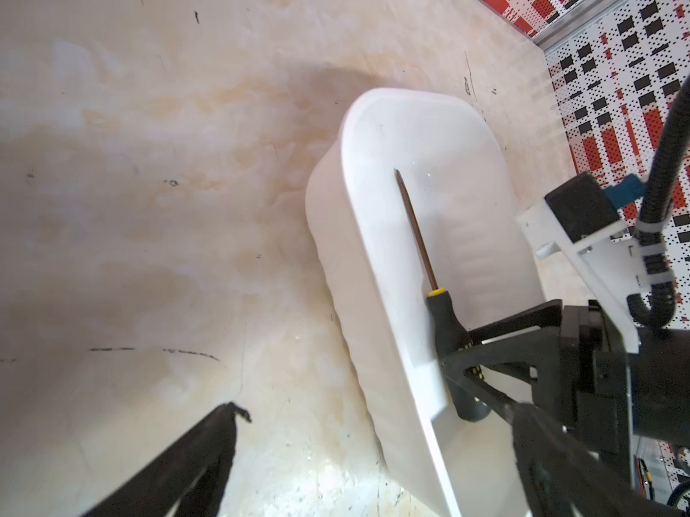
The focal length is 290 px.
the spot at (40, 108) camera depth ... 136 millimeters.
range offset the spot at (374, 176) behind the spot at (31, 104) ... 93 millimeters.
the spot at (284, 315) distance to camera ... 173 millimeters.
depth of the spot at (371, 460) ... 182 millimeters.
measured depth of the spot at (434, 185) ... 260 millimeters.
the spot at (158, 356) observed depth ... 138 millimeters.
